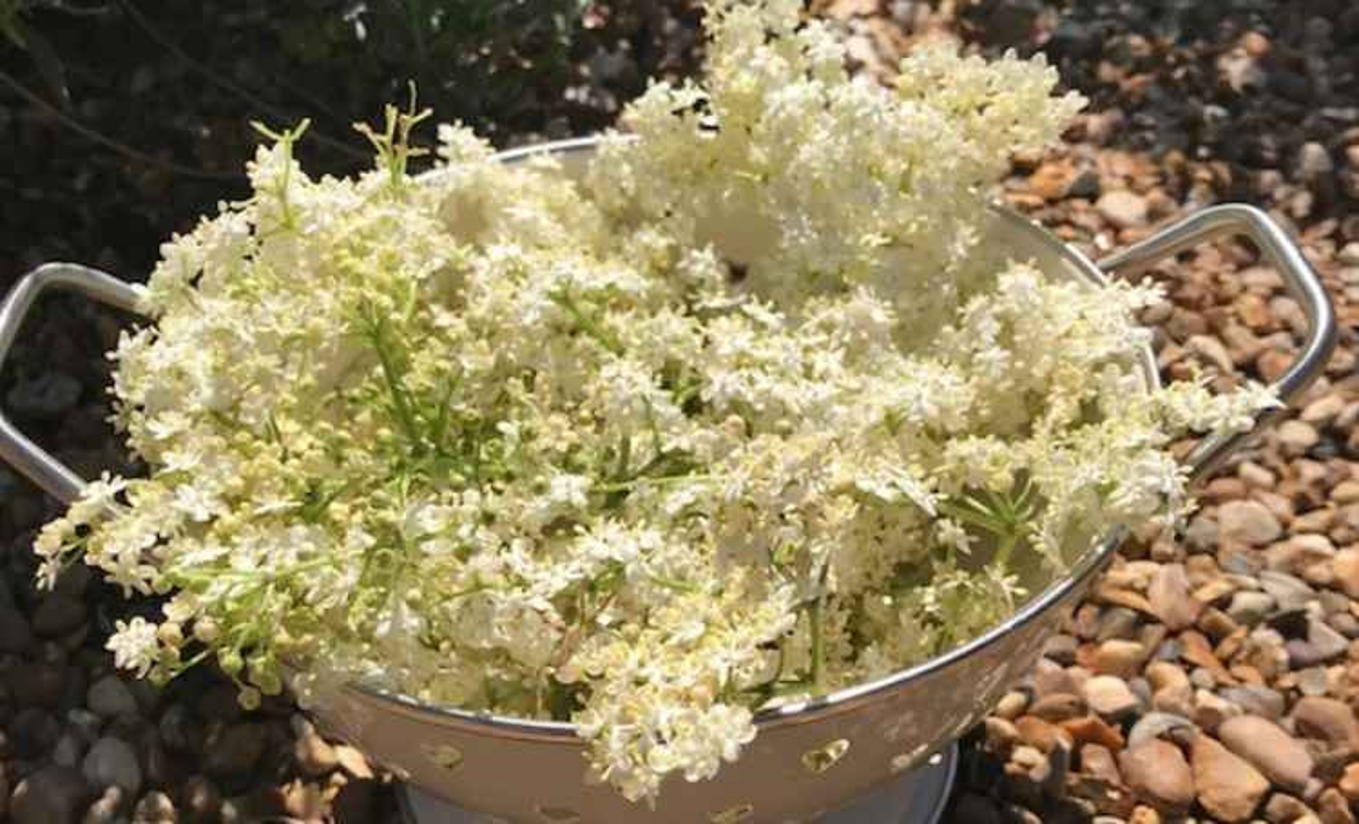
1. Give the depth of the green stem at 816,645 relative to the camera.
roughly 645 mm
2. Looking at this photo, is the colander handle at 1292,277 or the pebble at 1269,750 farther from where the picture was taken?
the pebble
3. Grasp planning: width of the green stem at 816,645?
roughly 3 mm
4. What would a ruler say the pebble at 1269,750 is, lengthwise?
roughly 30 mm
